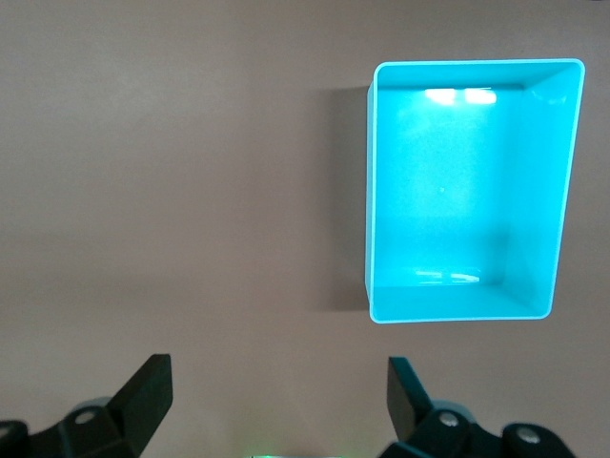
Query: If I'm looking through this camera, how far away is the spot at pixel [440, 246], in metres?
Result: From the viewpoint of this photo, the spot at pixel [440, 246] is 0.568 m away.
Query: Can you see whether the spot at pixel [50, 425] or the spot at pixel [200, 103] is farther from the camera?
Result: Comparing the spot at pixel [50, 425] with the spot at pixel [200, 103], the object at greater depth is the spot at pixel [50, 425].
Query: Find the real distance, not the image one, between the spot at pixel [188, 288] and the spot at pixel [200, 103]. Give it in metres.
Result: The distance from the spot at pixel [188, 288] to the spot at pixel [200, 103] is 0.280 m.
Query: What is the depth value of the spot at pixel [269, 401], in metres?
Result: The z-distance from the camera to the spot at pixel [269, 401] is 0.627 m.
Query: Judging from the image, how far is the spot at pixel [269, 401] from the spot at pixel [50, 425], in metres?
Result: The distance from the spot at pixel [269, 401] to the spot at pixel [50, 425] is 0.383 m.
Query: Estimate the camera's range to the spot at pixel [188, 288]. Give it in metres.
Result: Looking through the camera, the spot at pixel [188, 288] is about 0.580 m away.
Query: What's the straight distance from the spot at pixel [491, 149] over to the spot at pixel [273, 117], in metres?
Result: The direct distance between the spot at pixel [491, 149] and the spot at pixel [273, 117] works out to 0.320 m.
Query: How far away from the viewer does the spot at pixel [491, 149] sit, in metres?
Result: The z-distance from the camera to the spot at pixel [491, 149] is 0.535 m.
